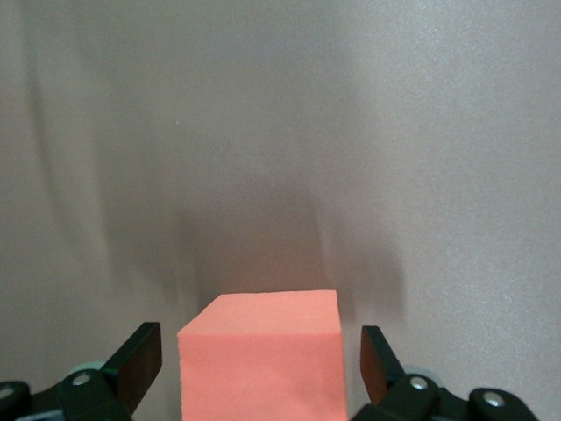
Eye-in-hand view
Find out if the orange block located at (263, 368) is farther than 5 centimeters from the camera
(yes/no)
yes
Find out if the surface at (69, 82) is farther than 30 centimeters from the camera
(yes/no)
no
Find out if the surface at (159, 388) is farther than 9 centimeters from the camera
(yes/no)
yes
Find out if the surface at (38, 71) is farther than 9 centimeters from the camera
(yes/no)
yes
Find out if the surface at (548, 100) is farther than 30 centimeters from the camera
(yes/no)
no
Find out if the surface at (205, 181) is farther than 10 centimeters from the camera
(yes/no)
yes
